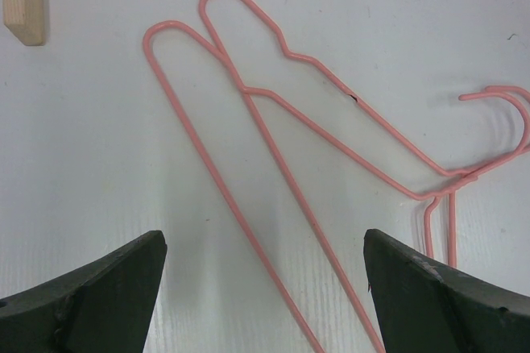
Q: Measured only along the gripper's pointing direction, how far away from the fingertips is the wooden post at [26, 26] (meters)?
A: Something like 0.135 m.
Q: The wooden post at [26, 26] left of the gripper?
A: Yes
